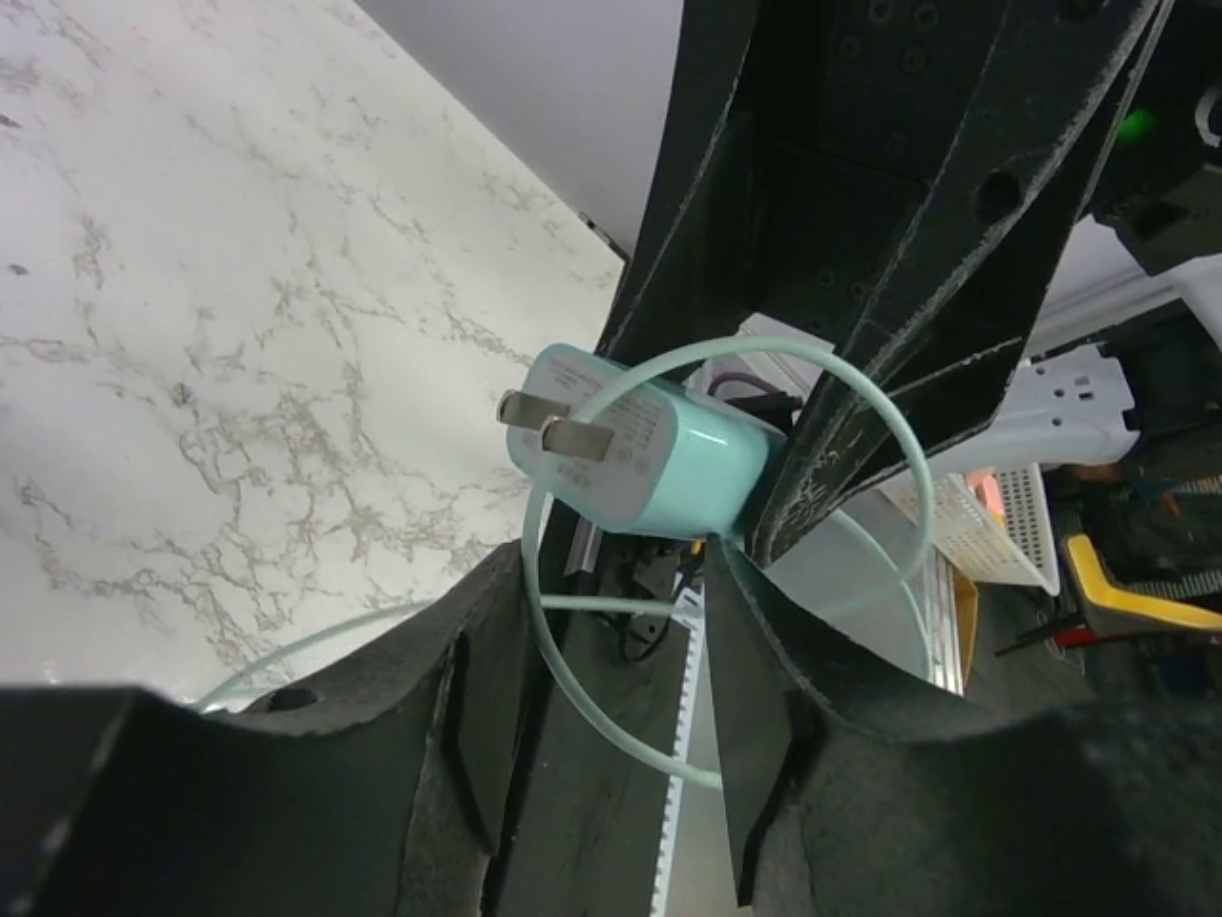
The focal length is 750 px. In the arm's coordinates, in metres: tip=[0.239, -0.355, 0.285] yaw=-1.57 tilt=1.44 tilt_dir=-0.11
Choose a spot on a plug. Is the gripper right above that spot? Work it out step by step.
Plug: at (669, 467)
Going straight down, the gripper lands at: (205, 734)
Offset right in the picture ~ -0.011 m, after correcting for the viewing angle (in raw pixels, the point is right of the landing spot)
Offset up in the picture ~ 0.004 m
Picture right, in the arm's axes = (cos(yaw), sin(yaw)) = (cos(-1.57), sin(-1.57)) = (0.001, -1.000)
Picture up, in the arm's axes = (-sin(yaw), cos(yaw)) = (1.000, 0.001)
Move = offset right * picture right + offset up * picture up = -0.011 * (0.001, -1.000) + 0.004 * (1.000, 0.001) = (0.004, 0.011) m
Target = tip + move = (0.239, -0.355) + (0.004, 0.011) = (0.243, -0.344) m
Length of the move = sqrt(0.004**2 + 0.011**2) = 0.012 m
Lined up (within 0.02 m)? 0.012 < 0.02, so yes
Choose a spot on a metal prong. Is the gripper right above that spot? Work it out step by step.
Metal prong: at (566, 438)
Going straight down, the gripper lands at: (205, 734)
Offset right in the picture ~ -0.025 m, after correcting for the viewing angle (in raw pixels, the point is right of the landing spot)
Offset up in the picture ~ 0.009 m
Picture right, in the arm's axes = (cos(yaw), sin(yaw)) = (cos(-1.57), sin(-1.57)) = (0.001, -1.000)
Picture up, in the arm's axes = (-sin(yaw), cos(yaw)) = (1.000, 0.001)
Move = offset right * picture right + offset up * picture up = -0.025 * (0.001, -1.000) + 0.009 * (1.000, 0.001) = (0.009, 0.025) m
Target = tip + move = (0.239, -0.355) + (0.009, 0.025) = (0.248, -0.330) m
Length of the move = sqrt(0.009**2 + 0.025**2) = 0.027 m
Lined up (within 0.02 m)? 0.027 >= 0.02, so no
